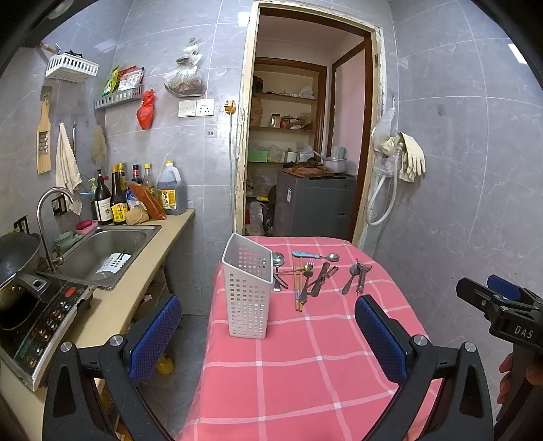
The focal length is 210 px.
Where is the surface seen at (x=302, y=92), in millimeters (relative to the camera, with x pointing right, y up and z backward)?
(368, 1538, -1821)

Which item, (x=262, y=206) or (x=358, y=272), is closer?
(x=358, y=272)

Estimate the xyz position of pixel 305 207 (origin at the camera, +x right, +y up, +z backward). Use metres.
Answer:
(0.259, 0.204, -1.431)

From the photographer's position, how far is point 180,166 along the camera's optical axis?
35.36 inches

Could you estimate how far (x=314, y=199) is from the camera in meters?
1.42

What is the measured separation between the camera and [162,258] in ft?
1.90

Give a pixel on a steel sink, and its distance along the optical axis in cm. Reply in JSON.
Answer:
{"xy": [102, 250], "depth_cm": 69.9}

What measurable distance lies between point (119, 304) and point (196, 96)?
34.72 inches

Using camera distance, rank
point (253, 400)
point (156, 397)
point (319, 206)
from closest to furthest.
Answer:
point (253, 400), point (156, 397), point (319, 206)

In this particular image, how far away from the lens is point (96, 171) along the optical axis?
0.70 metres

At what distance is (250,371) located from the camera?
283mm

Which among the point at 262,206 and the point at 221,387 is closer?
the point at 221,387

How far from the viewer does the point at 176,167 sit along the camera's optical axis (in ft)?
2.94

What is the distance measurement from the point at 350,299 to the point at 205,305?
1.04 metres

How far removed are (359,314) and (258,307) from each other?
0.811 ft

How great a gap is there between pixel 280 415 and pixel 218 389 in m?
0.10

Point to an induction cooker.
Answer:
[40, 322]

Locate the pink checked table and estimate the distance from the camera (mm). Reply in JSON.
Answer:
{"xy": [298, 373], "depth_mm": 279}

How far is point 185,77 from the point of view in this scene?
645mm

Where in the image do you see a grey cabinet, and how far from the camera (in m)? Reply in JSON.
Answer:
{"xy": [312, 204], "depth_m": 1.431}

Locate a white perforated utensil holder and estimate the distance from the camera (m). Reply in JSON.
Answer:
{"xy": [248, 292], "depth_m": 0.312}

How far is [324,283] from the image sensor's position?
0.54 metres
